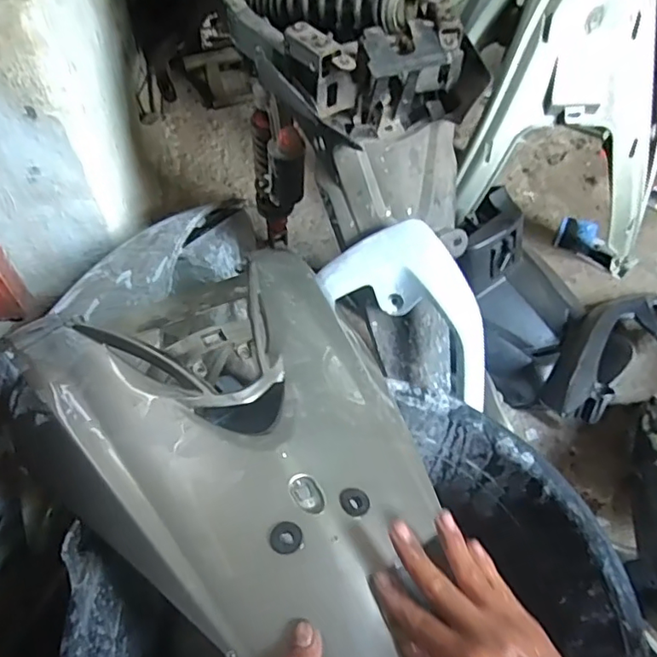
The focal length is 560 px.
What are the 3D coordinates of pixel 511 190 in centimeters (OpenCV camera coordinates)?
(34.6, -25.9, 113.9)

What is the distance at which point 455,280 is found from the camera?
27.06 inches

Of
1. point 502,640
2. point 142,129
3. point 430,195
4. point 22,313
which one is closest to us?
point 502,640

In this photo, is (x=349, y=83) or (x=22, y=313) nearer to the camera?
(x=349, y=83)

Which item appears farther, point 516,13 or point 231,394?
point 516,13

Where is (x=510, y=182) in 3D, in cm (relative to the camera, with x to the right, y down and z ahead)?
(34.8, -27.8, 115.9)

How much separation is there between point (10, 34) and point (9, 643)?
2.283 feet

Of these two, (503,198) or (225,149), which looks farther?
(225,149)

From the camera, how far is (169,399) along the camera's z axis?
1.533ft

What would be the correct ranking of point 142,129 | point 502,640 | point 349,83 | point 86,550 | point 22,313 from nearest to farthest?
1. point 502,640
2. point 86,550
3. point 349,83
4. point 22,313
5. point 142,129

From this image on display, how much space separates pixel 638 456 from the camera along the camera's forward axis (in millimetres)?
773

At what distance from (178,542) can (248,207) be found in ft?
2.498

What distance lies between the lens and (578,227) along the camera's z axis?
109.0 centimetres

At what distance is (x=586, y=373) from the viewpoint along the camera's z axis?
75.8 cm

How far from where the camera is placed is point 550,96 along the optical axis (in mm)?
797

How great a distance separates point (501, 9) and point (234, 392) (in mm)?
640

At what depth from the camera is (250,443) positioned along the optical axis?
440mm

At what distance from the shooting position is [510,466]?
55.3 centimetres

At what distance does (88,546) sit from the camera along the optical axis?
1.486ft

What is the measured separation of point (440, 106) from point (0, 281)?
0.647m

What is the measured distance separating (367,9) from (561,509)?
56.8 cm

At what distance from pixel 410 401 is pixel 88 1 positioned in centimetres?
75.0

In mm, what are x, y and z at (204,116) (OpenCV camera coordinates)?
(-274, -458, 1260)
